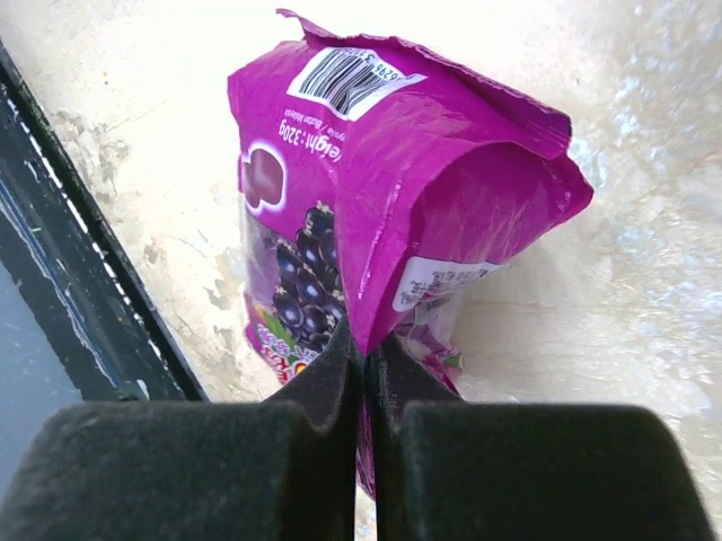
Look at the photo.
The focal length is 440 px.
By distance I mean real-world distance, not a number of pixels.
The direct distance between point <689, 259> and point <263, 204> works out to 17.5cm.
The 3D distance between point <309, 111> and point <584, 329> comes to 16.1cm.
When point <309, 111> and point <234, 384> are compared by camera distance, the farther is point <234, 384>.
The z-distance from the camera to point <689, 259> is 18.4cm.
The vector from point <234, 384> to point <695, 105> has a length of 30.1cm.
How much farther point <584, 329> is than point <695, 105> from the camera: 3.7cm.
Of the pair point <653, 296> and point <263, 204>, the one farther out is point <653, 296>.
